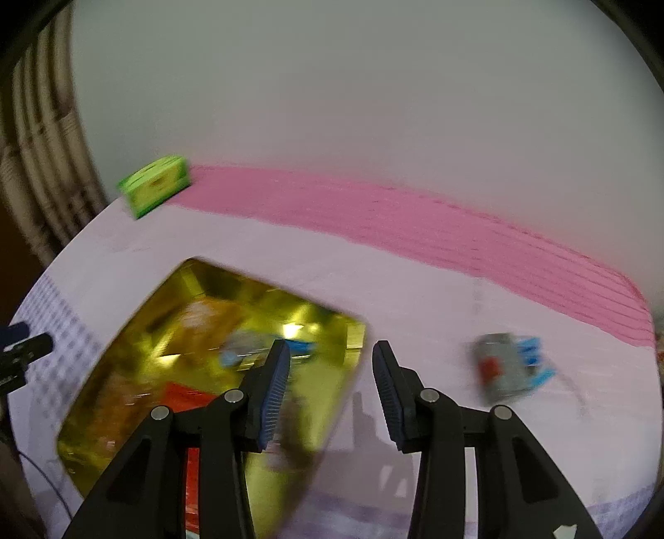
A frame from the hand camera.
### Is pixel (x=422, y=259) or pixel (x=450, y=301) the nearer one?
pixel (x=450, y=301)

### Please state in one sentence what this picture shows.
The picture shows a black robotic gripper above a cloth-covered surface that holds a shiny gold tray of packaged items, a small green and yellow box, and a small grey and blue packet.

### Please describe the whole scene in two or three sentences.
A surface covered with a white cloth, with a pink band and checked areas, stands in front of a plain pale wall. A shiny gold tray containing several packaged items lies on the left, with a green and yellow box behind it and a small grey, blue and red item to the right. The black fingers of a gripper extend into view from the bottom, and a striped, folded fabric hangs at the upper left.

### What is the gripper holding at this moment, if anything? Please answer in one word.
Nothing

